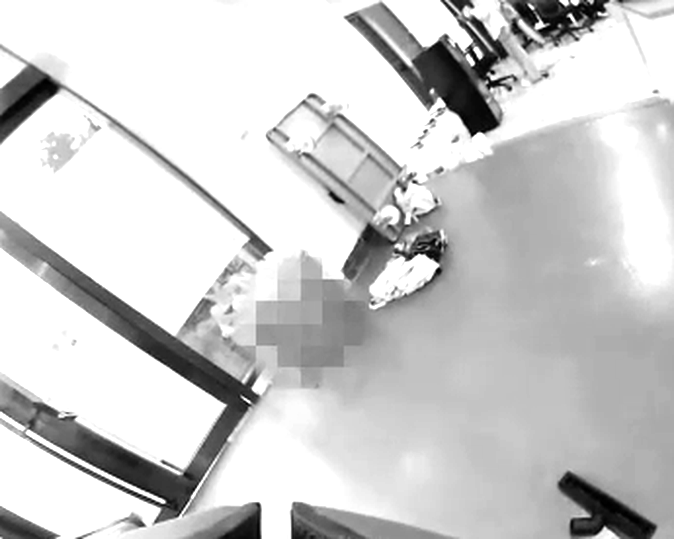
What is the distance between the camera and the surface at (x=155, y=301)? 1.56 metres.
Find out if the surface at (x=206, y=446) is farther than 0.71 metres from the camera Yes.
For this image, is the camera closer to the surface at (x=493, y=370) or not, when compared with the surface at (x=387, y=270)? Yes.
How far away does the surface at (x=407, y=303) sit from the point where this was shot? 1.53 metres.
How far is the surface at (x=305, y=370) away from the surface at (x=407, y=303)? 0.66 metres.
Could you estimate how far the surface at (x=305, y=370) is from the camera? 1.58 metres.
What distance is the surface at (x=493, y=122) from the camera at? 3.10 metres.
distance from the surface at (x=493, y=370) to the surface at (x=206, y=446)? 1.68 metres.
